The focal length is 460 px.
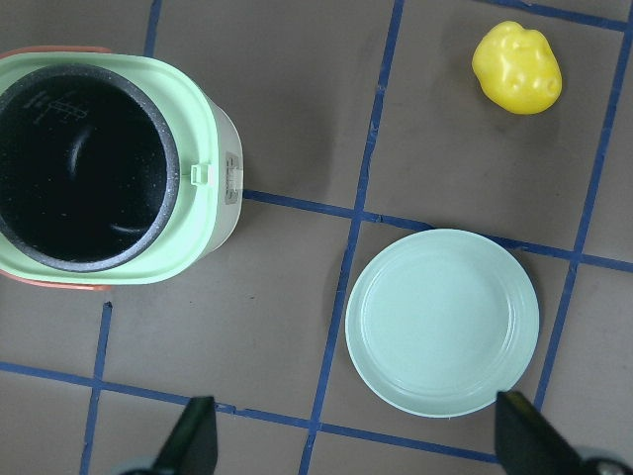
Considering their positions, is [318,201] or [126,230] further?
[318,201]

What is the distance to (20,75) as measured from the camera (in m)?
0.328

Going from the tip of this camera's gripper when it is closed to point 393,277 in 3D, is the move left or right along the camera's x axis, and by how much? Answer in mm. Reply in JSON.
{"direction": "right", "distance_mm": 64}

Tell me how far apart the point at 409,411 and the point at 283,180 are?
0.277 meters

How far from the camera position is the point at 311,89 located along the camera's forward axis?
0.476m

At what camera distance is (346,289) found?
49.6cm

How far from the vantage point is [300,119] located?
47.9 cm

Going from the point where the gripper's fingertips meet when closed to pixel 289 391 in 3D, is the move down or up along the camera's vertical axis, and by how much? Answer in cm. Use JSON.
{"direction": "down", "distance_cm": 11.4}

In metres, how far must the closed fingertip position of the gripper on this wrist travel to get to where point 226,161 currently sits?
0.246

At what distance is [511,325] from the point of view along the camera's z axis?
48.8 cm

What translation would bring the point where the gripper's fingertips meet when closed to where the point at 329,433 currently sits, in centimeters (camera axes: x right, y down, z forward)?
(-0.2, 16.3, 35.2)

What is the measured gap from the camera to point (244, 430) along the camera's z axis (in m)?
0.513

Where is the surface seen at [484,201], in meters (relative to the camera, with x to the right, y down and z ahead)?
(0.172, -0.035, 0.485)

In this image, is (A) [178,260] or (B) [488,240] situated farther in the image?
(B) [488,240]

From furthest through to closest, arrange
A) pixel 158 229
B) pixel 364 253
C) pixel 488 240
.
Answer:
1. pixel 364 253
2. pixel 488 240
3. pixel 158 229

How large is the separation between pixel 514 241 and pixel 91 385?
491 millimetres

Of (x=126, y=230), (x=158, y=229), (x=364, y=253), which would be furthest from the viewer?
(x=364, y=253)

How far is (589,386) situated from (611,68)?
1.119 feet

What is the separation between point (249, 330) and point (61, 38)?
0.365 metres

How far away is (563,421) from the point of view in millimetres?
508

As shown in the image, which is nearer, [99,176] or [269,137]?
[99,176]

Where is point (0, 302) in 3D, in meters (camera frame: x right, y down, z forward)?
(-0.353, 0.074, 0.498)

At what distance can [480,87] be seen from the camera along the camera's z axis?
0.473 metres

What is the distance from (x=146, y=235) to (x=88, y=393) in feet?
0.973

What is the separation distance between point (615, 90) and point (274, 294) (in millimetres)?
417

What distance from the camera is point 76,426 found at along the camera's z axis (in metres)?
0.514

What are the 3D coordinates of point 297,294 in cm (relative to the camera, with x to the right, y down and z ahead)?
(-2.7, 6.5, 49.7)
